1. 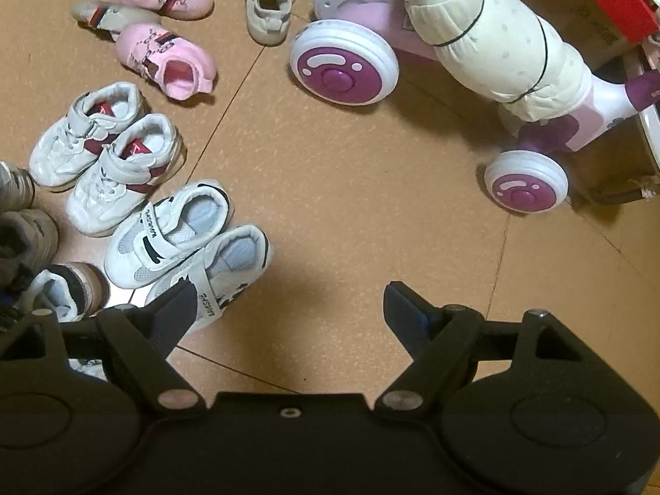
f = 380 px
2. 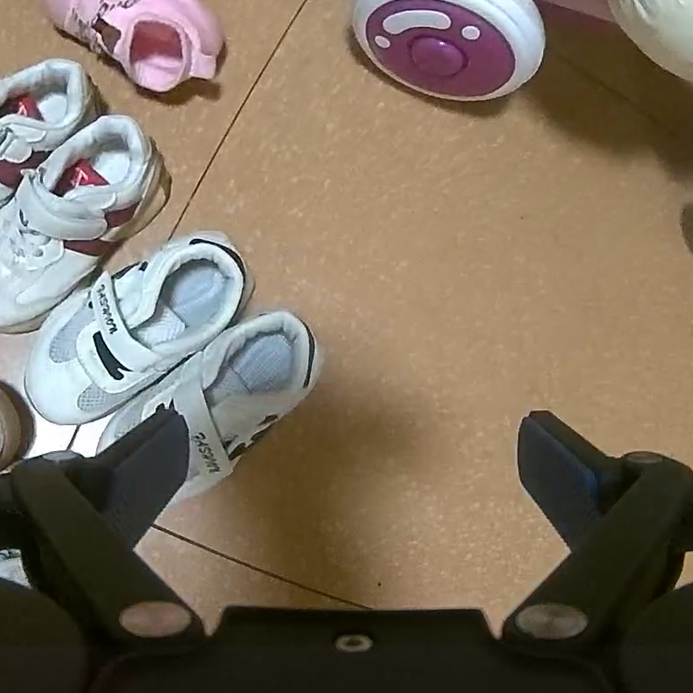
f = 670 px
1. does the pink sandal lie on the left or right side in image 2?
Left
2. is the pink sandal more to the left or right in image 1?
Left
